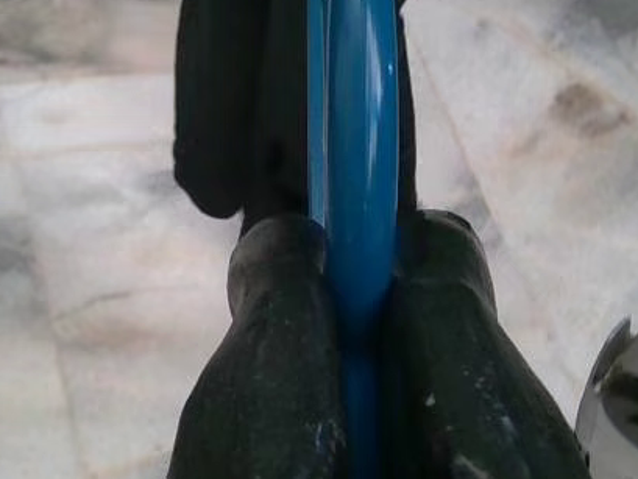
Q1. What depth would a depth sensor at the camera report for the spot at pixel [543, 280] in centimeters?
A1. 84.1 cm

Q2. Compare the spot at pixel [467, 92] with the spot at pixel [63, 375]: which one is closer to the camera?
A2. the spot at pixel [63, 375]

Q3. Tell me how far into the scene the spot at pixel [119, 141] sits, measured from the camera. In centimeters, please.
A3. 85.7 cm

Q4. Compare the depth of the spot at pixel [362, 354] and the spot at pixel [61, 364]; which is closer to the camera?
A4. the spot at pixel [362, 354]

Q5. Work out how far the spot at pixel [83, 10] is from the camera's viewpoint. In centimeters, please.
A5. 93.3 cm

